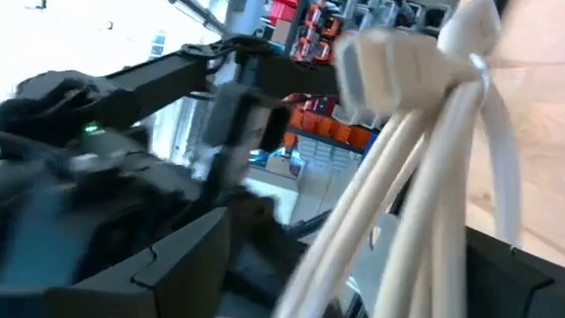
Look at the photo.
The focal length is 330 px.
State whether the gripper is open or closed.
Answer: The gripper looks open, with a wide gap between its two dark jaws at the bottom edge of the view.
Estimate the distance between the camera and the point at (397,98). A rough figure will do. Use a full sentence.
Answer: By my estimate, the point at (397,98) is 0.08 m from the camera.
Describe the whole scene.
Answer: A bundled white cable with chunky white ends is close to the camera, beside a light wooden surface on the right. Black robotic equipment with wires fills much of the left side, and dark gripper jaws show along the bottom edge. In the blurry background are shelves holding red, orange and grey containers, next to a bright, washed-out area.
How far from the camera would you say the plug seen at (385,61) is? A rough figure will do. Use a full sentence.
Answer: From where the picture was taken, the plug seen at (385,61) is about 0.08 m away.
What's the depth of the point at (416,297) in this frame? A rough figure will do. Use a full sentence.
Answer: By my estimate, the point at (416,297) is 0.07 m from the camera.
